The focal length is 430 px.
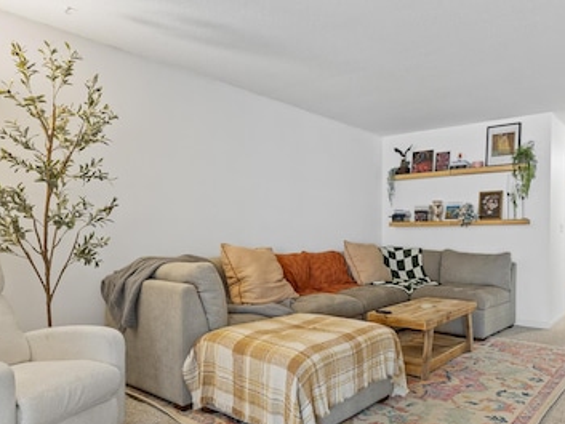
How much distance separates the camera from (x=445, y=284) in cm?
448

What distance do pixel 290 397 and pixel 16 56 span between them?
99.4 inches

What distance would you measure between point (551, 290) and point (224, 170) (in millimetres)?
3629

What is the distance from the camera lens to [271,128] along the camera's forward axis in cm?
447

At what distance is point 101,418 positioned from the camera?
219cm

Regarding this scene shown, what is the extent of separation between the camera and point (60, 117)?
2903 mm

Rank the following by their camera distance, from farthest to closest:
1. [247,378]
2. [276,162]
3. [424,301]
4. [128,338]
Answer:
[276,162]
[424,301]
[128,338]
[247,378]

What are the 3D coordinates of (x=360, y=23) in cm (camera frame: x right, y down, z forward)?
(51, -118, 272)

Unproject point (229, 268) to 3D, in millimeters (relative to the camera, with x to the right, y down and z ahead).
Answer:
(-373, 447, 3454)

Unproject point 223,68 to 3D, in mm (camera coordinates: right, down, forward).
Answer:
(-430, -1152, 3736)

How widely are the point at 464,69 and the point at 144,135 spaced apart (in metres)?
2.57

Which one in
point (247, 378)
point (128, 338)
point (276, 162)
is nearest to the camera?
point (247, 378)

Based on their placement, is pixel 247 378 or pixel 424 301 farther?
pixel 424 301

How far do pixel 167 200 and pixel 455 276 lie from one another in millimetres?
3002

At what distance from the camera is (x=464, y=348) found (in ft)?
11.1

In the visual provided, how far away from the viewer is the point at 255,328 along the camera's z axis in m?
2.52

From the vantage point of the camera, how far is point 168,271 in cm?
287

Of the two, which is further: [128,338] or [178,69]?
[178,69]

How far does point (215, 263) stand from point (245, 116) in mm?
1476

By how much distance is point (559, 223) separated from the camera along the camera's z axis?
4467mm

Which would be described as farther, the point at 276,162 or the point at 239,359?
the point at 276,162

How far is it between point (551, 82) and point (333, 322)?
2.83 metres

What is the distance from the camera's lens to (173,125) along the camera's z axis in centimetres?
379
